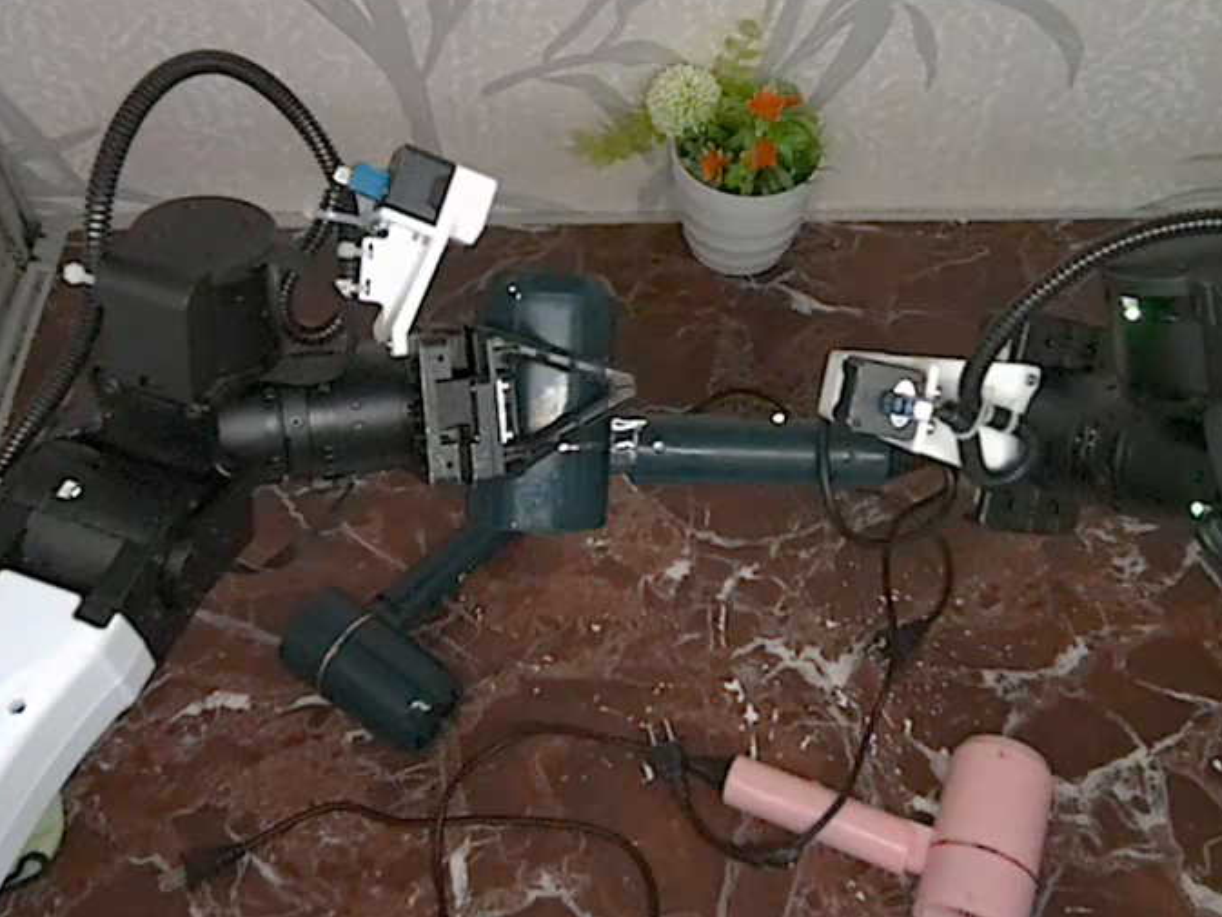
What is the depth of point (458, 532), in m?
1.01
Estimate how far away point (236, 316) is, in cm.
52.1
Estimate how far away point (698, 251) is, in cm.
118.6
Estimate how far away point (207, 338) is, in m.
0.52
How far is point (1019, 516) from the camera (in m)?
0.61
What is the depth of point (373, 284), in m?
0.60
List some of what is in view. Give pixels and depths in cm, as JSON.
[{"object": "white pot artificial flowers", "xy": [745, 151], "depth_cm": 107.7}]
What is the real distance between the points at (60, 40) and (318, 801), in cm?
65.7
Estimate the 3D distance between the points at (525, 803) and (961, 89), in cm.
70.1
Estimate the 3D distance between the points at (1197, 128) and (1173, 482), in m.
0.78
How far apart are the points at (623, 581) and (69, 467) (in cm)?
55.4
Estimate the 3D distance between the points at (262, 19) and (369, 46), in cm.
8.9
